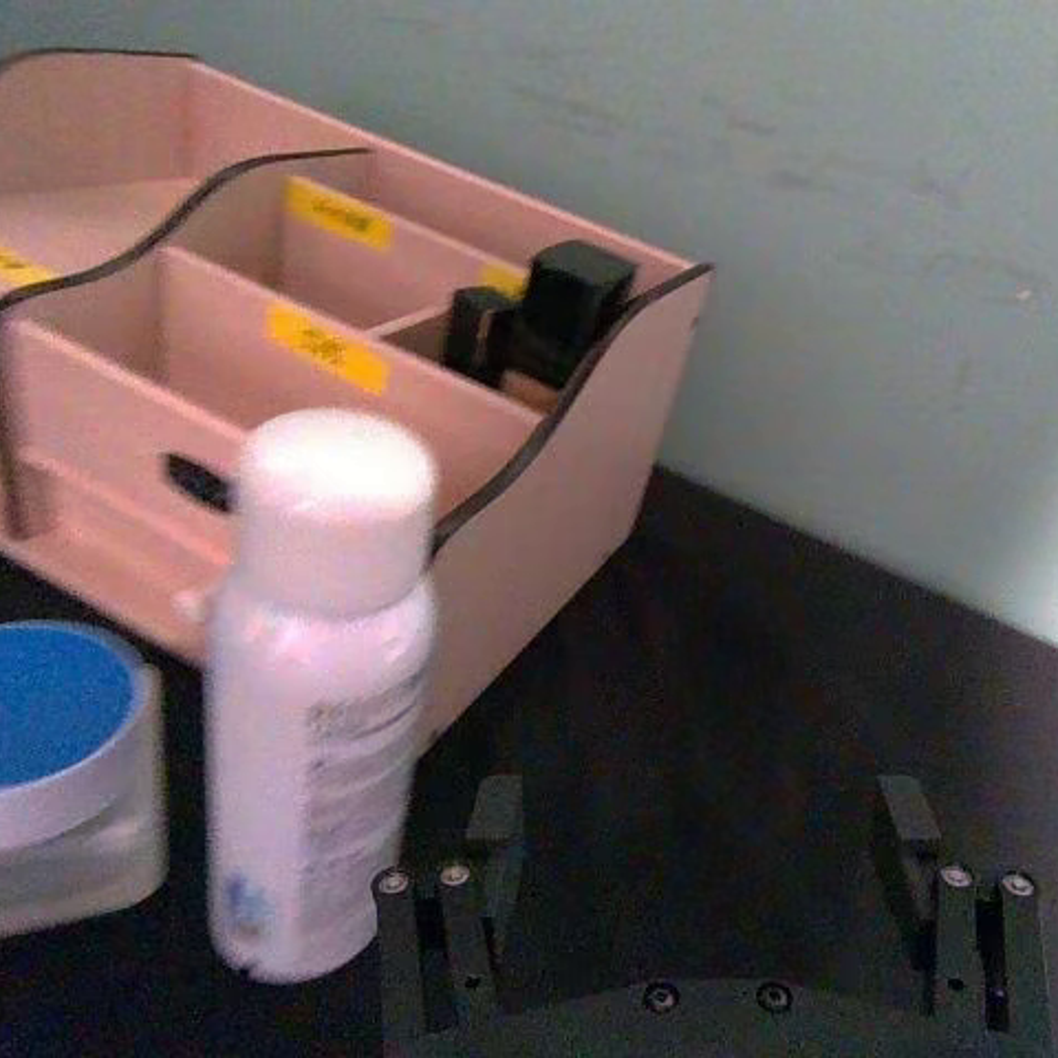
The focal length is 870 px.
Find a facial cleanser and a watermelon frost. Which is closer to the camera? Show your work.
Facial cleanser: pixel (316, 686), depth: about 16.4 cm
Watermelon frost: pixel (47, 761), depth: about 19.1 cm
Depths: 16.4 < 19.1
Answer: facial cleanser
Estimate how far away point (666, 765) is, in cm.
30.9
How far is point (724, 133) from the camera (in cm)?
41.7
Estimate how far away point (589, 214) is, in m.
0.460
